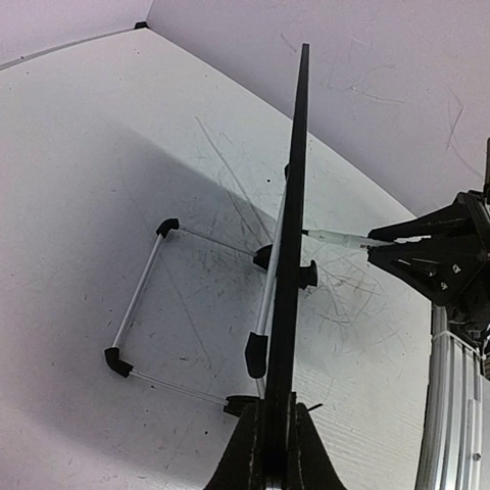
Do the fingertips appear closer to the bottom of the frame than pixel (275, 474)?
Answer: No.
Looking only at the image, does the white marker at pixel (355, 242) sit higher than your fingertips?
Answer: Yes.
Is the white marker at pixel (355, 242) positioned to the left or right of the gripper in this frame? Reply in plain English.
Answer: The white marker at pixel (355, 242)? right.
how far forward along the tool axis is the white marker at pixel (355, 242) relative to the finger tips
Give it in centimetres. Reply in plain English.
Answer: About 15.4 cm, forward only.
